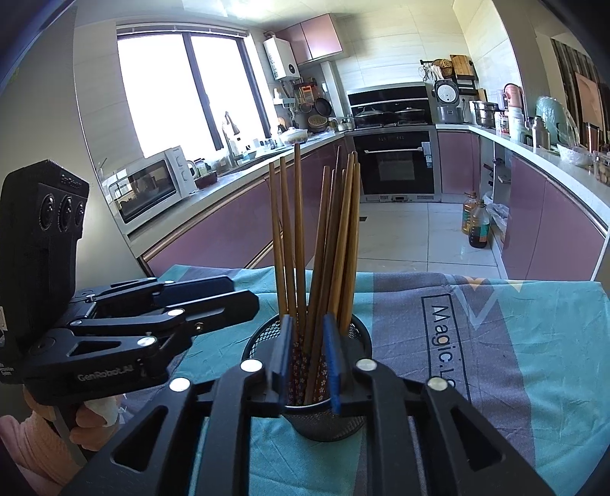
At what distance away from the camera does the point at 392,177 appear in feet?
6.905

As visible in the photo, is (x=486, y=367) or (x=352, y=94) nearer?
(x=486, y=367)

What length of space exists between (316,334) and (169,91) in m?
1.812

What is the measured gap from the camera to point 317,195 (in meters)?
1.633

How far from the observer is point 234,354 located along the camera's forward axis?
0.269 m

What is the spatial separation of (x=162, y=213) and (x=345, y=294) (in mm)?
922

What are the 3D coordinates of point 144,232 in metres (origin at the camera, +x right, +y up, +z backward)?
(-0.539, 0.107, -0.638)

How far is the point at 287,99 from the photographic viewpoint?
6.390 feet

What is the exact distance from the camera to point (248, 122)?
6.111ft

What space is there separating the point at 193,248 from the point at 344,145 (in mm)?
1875

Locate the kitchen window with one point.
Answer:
(191, 92)

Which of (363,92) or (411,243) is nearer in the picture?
(411,243)

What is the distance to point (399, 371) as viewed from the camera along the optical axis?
198 mm

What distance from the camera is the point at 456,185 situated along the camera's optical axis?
1.818 meters

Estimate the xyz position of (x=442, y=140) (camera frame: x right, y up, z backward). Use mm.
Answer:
(1222, 1111, -1628)

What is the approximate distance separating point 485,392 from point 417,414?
162 mm

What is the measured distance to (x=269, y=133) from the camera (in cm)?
209.2

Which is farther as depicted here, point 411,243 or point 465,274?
point 411,243
